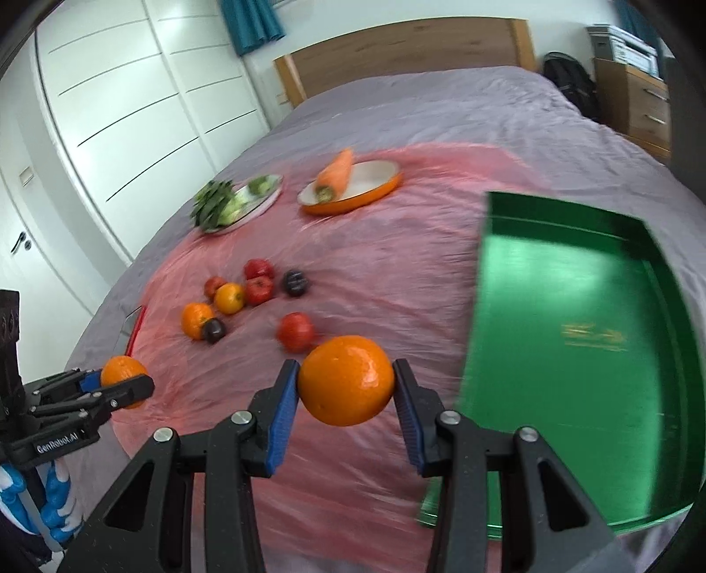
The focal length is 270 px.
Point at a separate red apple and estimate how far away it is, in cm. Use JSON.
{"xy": [258, 289], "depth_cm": 28.1}
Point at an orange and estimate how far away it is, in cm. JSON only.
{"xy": [347, 377], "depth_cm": 10.0}
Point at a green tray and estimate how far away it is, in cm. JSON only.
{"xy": [552, 271], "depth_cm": 19.4}
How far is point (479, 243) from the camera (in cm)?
24.4
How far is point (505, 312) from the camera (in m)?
0.19
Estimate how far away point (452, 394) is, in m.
0.16
